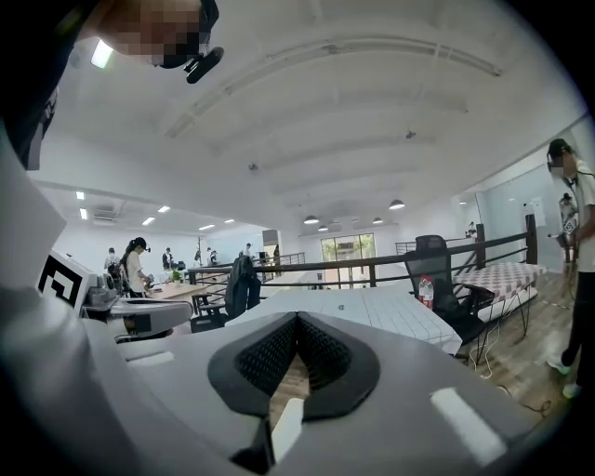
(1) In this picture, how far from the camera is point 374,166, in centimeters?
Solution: 360 centimeters
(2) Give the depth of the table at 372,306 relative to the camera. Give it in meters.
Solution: 0.81 meters
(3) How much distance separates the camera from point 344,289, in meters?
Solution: 1.24 meters
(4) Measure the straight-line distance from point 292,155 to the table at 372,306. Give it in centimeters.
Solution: 353 centimeters
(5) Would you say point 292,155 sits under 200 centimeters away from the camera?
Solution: No
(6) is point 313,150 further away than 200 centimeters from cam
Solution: Yes
